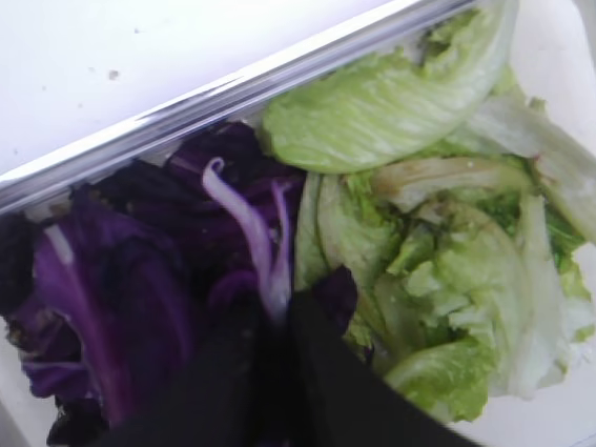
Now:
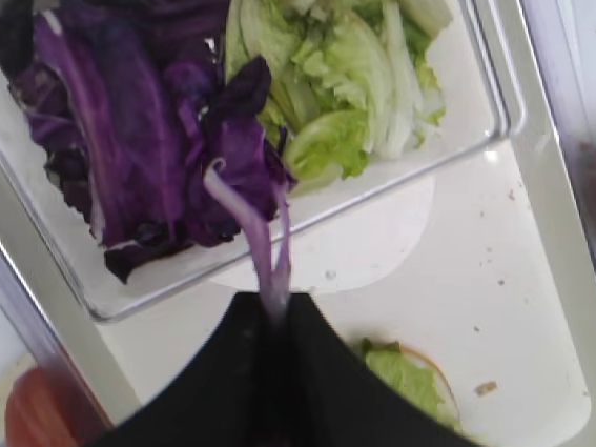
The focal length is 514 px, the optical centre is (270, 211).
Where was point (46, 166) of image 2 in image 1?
[52, 433]
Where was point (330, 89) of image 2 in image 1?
[444, 317]
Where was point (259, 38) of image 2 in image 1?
[342, 241]
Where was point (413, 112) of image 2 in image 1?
[556, 337]
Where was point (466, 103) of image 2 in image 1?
out of view
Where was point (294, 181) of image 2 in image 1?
hidden
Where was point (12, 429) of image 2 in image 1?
out of view
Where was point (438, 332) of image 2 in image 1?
out of view
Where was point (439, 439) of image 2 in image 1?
on the gripper
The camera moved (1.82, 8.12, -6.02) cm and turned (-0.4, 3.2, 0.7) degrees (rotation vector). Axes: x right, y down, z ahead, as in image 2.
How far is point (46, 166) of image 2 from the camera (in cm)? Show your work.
In image 1: (52, 433)
Lens distortion: small
With the camera's turn undone = (52, 433) rotated by (0.4, -3.2, -0.7) degrees = (21, 437)
Shift in y = 437 - 166 = 271 px
Pixels from centre = 437 - 211 = 226 px
Depth = (focal length × move down - pixels from centre × move ahead) / shift = (514 × 8.12 - 226 × (-6.02)) / 271 = (4173.68 - (-1360.52)) / 271 = 5534.2 / 271 = 20.4 cm
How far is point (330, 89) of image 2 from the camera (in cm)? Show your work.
In image 1: (444, 317)
Lens distortion: small
With the camera's turn undone = (444, 317) rotated by (0.4, -3.2, -0.7) degrees = (414, 310)
Shift in y = 310 - 89 = 221 px
Pixels from centre = 310 - 211 = 99 px
Depth = (focal length × move down - pixels from centre × move ahead) / shift = (514 × 8.12 - 99 × (-6.02)) / 221 = (4173.68 - (-595.98)) / 221 = 4769.66 / 221 = 21.6 cm
